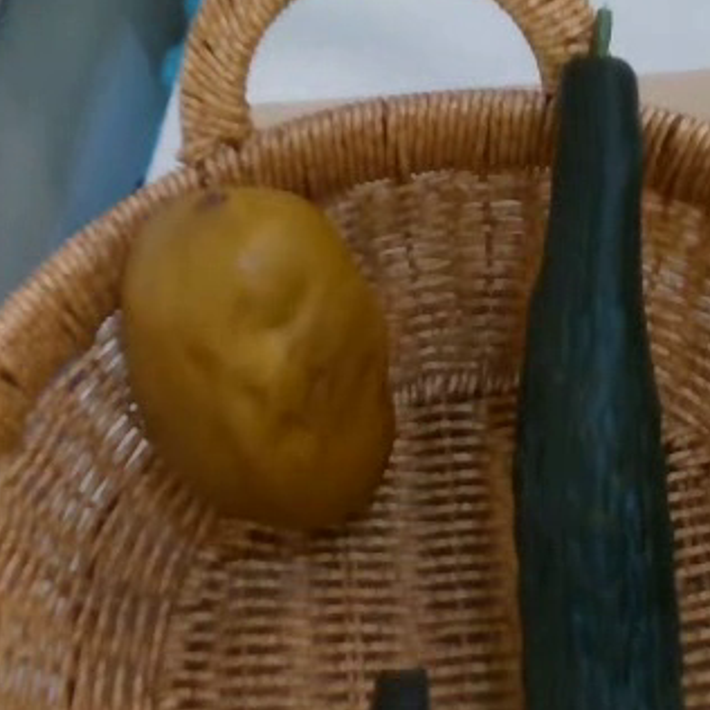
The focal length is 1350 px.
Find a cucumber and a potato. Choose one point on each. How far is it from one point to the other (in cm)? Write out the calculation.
Cucumber: at (594, 495), depth ~ 29.5 cm
Potato: at (257, 356), depth ~ 30.7 cm
Difference in the image plane ~ 8.1 cm
Depth difference = 30.7 - 29.5 = 1.2 cm
Total distance = sqrt(difference in the image plane**2 + depth difference**2) = sqrt(8.1**2 + 1.2**2) = 8.2 cm
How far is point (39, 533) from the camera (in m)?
0.35
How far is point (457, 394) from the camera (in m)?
0.38
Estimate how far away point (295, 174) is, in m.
0.35
